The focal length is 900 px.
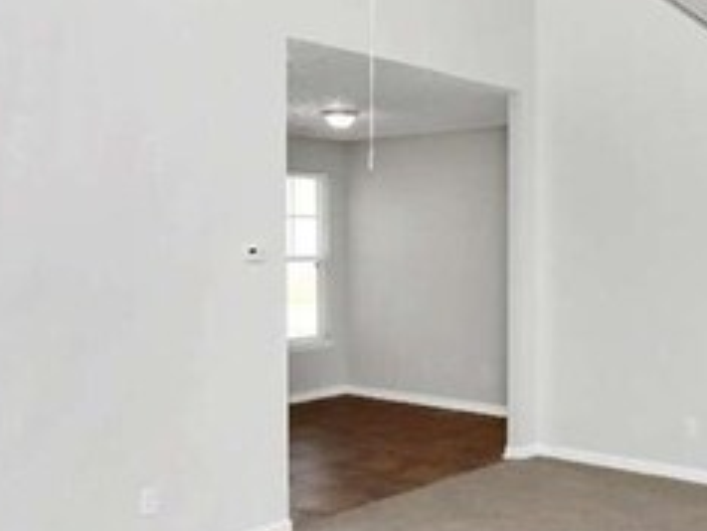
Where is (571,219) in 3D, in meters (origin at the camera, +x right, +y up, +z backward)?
(1.48, 0.31, -5.89)

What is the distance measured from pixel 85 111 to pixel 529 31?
332 centimetres

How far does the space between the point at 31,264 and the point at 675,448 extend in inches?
151

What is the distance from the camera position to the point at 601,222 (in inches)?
226

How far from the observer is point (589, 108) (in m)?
5.80

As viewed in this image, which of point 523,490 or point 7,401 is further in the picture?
point 523,490

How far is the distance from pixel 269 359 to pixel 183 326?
0.51 m

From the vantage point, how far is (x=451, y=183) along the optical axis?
26.7 ft

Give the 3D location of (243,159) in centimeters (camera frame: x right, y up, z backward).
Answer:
(-49, 49, -433)

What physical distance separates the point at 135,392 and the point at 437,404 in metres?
4.67

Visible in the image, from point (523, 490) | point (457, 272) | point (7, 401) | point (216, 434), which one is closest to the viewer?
point (7, 401)

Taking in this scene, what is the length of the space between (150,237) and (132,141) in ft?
1.34

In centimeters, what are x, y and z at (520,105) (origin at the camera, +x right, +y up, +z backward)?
(116, 109, -603)

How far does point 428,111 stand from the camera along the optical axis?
271 inches

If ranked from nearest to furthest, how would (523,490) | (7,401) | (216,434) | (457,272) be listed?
1. (7,401)
2. (216,434)
3. (523,490)
4. (457,272)

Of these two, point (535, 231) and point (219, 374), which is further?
point (535, 231)

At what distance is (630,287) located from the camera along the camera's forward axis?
18.3 ft

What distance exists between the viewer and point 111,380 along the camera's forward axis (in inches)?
153

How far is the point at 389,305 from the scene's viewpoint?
342 inches

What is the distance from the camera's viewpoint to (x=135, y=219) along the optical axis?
13.0 feet

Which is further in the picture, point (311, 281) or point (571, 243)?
point (311, 281)

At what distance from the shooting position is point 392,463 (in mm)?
6012

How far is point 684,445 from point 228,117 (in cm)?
336
